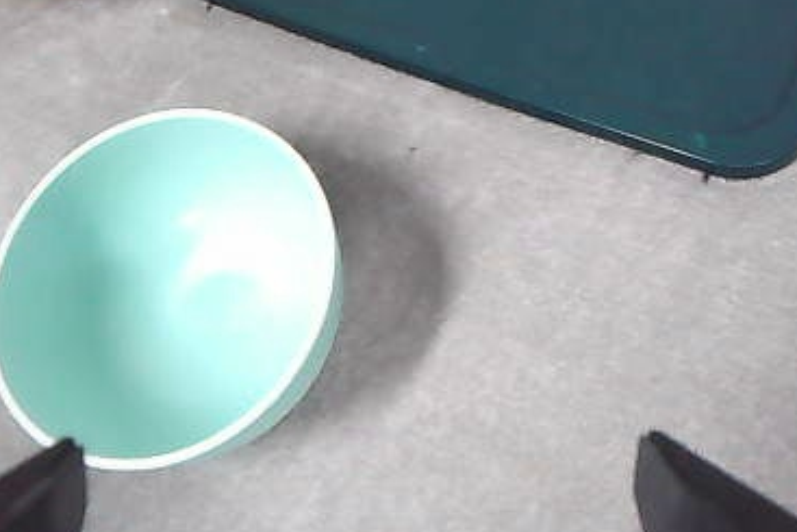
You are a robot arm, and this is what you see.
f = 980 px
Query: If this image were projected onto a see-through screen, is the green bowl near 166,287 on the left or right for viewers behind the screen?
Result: right
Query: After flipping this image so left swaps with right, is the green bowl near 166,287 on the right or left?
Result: right
